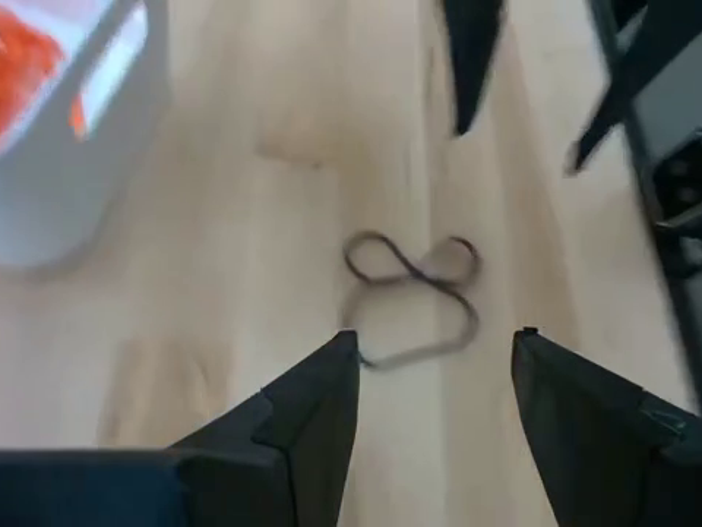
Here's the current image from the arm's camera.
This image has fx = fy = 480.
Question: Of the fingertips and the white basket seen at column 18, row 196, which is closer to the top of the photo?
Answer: The white basket seen at column 18, row 196

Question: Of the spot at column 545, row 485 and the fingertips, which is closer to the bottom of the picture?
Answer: The spot at column 545, row 485

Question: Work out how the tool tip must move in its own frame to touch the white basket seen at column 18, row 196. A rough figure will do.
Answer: 12 cm left, 3 cm up, 4 cm forward

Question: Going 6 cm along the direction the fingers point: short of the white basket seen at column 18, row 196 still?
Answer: Nope

